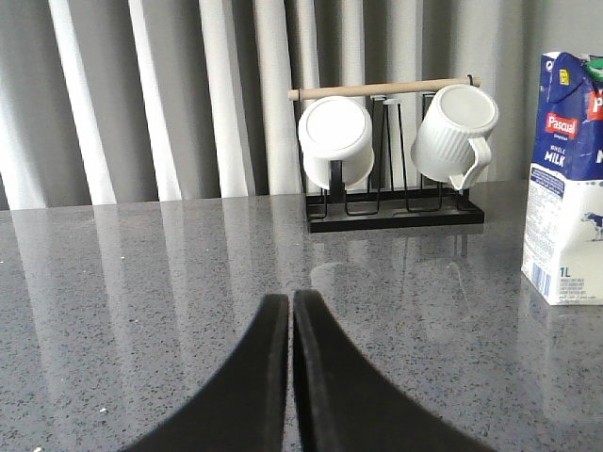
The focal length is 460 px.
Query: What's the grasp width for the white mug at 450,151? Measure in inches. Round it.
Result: It's about 3 inches across.
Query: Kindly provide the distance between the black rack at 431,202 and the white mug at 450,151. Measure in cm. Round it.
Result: The distance is about 13 centimetres.
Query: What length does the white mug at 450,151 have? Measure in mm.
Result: It measures roughly 120 millimetres.
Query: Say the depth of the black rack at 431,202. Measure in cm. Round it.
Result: The depth is 67 centimetres.
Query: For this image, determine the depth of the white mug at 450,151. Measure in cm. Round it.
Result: About 55 centimetres from the camera.
